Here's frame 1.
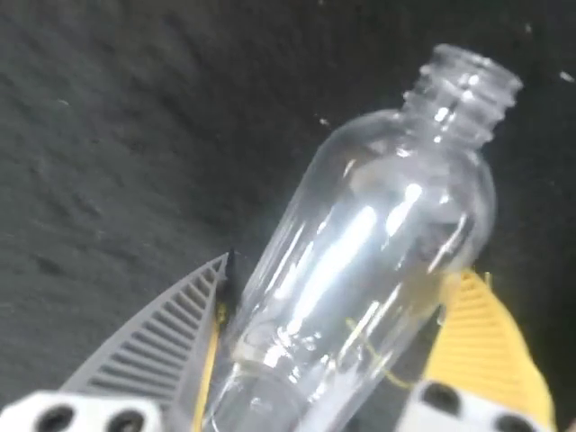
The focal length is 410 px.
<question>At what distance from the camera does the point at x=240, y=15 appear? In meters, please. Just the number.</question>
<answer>0.115</answer>
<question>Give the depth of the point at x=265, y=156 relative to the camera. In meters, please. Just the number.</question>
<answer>0.126</answer>
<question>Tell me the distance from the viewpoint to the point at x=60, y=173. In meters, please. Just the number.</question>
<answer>0.143</answer>
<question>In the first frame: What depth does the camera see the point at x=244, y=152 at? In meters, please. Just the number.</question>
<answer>0.127</answer>
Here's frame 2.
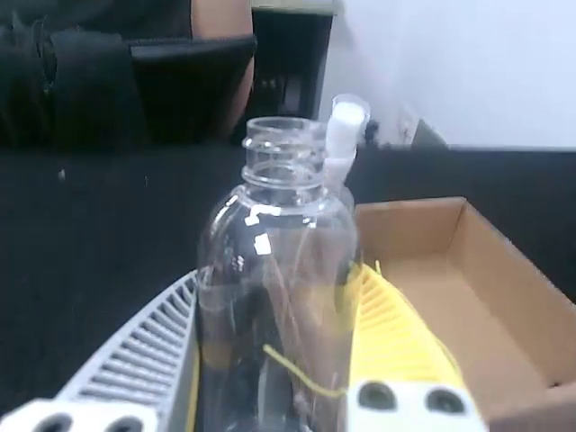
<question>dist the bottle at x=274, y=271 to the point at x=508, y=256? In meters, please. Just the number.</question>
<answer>0.249</answer>
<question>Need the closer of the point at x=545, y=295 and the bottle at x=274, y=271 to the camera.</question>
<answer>bottle at x=274, y=271</answer>
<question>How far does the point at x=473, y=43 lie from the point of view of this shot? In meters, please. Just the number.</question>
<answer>1.120</answer>
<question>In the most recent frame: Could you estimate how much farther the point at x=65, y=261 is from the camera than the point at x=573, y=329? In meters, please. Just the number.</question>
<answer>0.098</answer>
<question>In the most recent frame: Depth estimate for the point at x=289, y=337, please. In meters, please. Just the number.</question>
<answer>0.094</answer>
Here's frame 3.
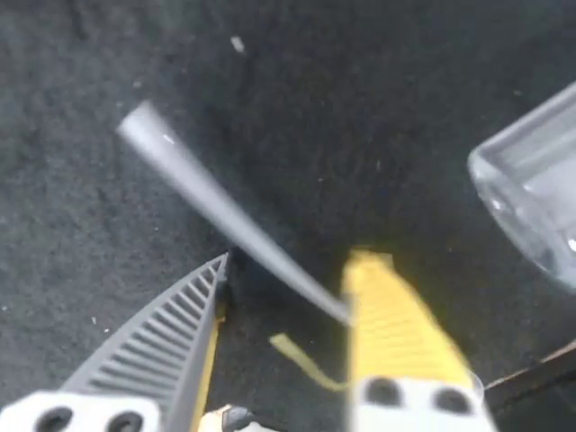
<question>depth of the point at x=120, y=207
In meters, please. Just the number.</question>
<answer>0.117</answer>
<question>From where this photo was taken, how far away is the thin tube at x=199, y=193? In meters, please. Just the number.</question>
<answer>0.116</answer>
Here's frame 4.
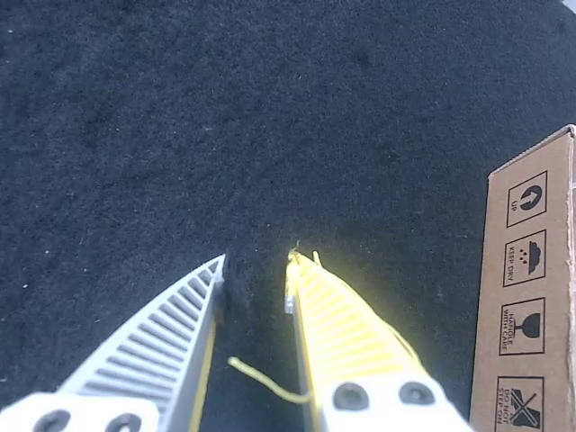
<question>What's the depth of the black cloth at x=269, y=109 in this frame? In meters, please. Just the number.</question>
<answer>0.223</answer>
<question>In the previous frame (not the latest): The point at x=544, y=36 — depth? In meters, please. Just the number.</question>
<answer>0.108</answer>
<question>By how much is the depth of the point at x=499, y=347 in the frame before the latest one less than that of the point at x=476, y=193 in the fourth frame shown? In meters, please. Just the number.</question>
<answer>0.091</answer>
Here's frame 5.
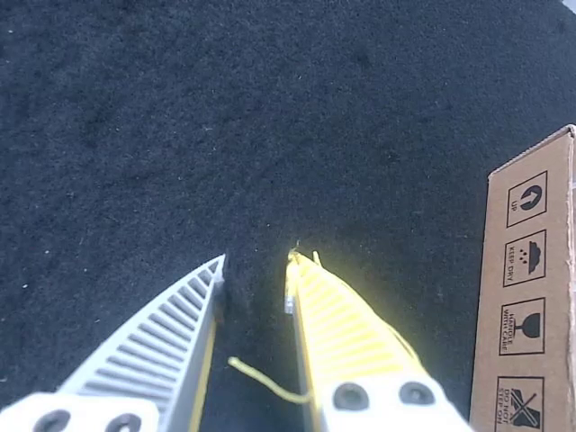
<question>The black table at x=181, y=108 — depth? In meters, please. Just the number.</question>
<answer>0.208</answer>
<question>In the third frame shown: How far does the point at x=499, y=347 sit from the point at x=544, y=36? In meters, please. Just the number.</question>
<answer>0.105</answer>
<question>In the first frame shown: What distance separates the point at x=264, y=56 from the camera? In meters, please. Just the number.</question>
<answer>0.117</answer>
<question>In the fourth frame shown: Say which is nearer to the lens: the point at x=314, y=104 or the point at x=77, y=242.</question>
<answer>point at x=77, y=242</answer>
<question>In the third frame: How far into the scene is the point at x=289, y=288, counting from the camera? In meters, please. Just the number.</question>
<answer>0.129</answer>
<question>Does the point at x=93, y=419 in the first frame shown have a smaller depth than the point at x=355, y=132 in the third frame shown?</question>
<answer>yes</answer>
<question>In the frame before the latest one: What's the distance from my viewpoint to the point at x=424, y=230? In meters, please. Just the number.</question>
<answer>0.219</answer>
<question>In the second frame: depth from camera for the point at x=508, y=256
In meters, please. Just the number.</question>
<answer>0.283</answer>
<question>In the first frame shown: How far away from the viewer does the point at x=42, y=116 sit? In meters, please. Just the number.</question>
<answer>0.139</answer>
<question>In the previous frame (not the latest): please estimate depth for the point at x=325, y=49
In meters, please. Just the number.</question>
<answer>0.253</answer>
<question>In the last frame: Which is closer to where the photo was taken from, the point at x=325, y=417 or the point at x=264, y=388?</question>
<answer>point at x=325, y=417</answer>
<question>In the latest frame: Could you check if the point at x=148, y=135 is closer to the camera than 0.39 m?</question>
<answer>yes</answer>
